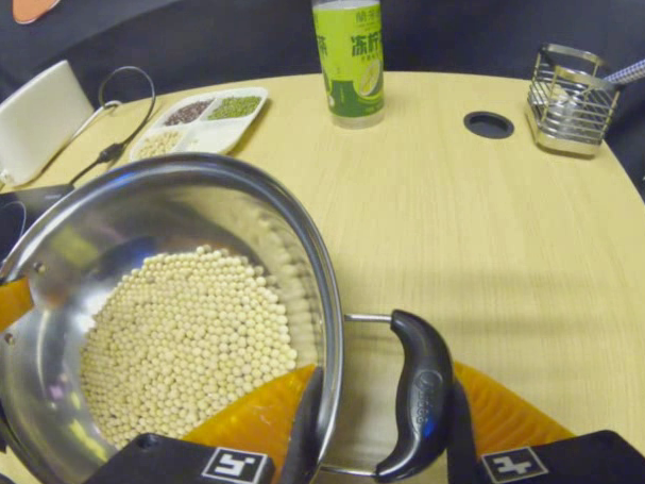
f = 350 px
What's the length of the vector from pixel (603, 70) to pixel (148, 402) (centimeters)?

The straight-line distance between pixel (603, 70) and pixel (148, 402) is 51.8 cm.

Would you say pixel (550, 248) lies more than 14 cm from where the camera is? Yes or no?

yes

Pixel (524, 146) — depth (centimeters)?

In this image, the depth of pixel (524, 146) is roughly 29.5 cm.

